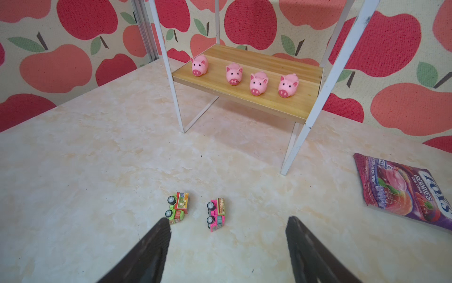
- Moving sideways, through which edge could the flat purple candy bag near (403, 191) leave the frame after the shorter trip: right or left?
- right
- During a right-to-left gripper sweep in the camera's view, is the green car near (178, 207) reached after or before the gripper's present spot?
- after
